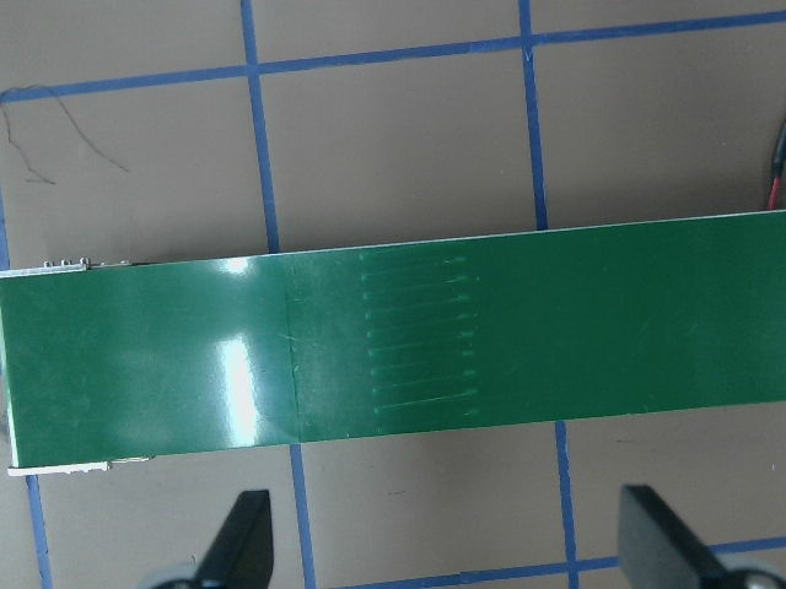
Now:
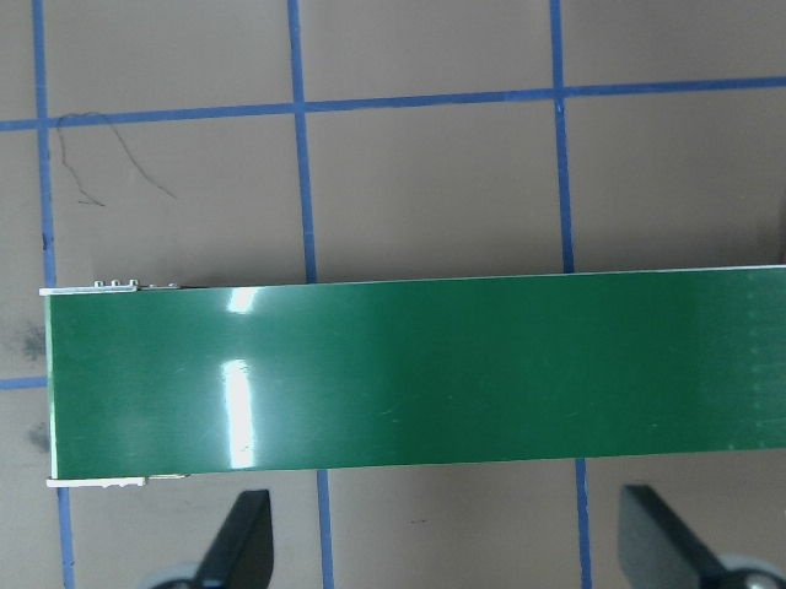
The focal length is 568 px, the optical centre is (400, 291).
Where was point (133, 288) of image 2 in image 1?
[83, 267]
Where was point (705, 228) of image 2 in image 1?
[684, 178]
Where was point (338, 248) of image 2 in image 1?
[301, 216]
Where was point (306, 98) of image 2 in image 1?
[259, 59]
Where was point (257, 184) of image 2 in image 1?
[212, 153]
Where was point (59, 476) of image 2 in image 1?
[20, 465]
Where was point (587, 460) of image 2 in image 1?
[573, 421]
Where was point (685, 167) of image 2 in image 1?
[662, 114]
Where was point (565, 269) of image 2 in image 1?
[539, 227]
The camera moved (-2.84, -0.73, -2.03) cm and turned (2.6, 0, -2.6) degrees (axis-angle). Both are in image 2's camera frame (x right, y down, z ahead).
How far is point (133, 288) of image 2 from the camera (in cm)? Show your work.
In image 1: (83, 267)
Lens distortion: small
With the camera's turn undone = (83, 267) rotated by (-2.6, 0, 2.6) degrees = (84, 278)
Parallax in x = 84 − 133 = -49 px
Pixels from centre = 84 − 400 = -316 px
Depth = (focal length × move right − pixels from centre × move ahead) ÷ parallax = (568 × (-2.84) − (-316) × (-2.03)) ÷ (-49) = (-1613.12 − 641.48) ÷ (-49) = -2254.6 ÷ (-49) = 46.0 cm
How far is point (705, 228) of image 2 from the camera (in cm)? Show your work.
In image 1: (684, 178)
Lens distortion: small
With the camera's turn undone = (684, 178) rotated by (-2.6, 0, 2.6) degrees = (686, 217)
Parallax in x = 686 − 705 = -19 px
Pixels from centre = 686 − 400 = 286 px
Depth = (focal length × move right − pixels from centre × move ahead) ÷ parallax = (568 × (-2.84) − 286 × (-2.03)) ÷ (-19) = (-1613.12 − (-580.58)) ÷ (-19) = -1032.54 ÷ (-19) = 54.3 cm
